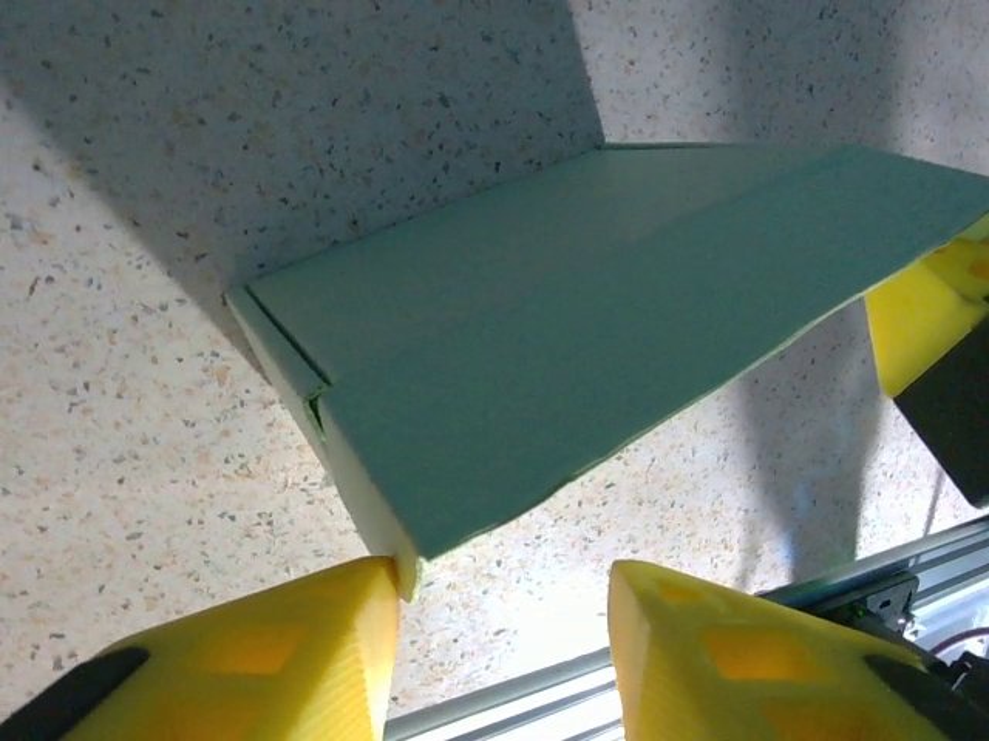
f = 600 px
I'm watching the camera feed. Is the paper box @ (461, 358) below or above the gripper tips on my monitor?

In the image, the paper box @ (461, 358) is above the gripper tips.

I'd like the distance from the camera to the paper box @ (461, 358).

Its depth is about 10.7 cm.

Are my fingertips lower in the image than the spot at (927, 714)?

No.

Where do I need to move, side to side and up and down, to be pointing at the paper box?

Shift 0.8 cm to the left and 2.6 cm up.

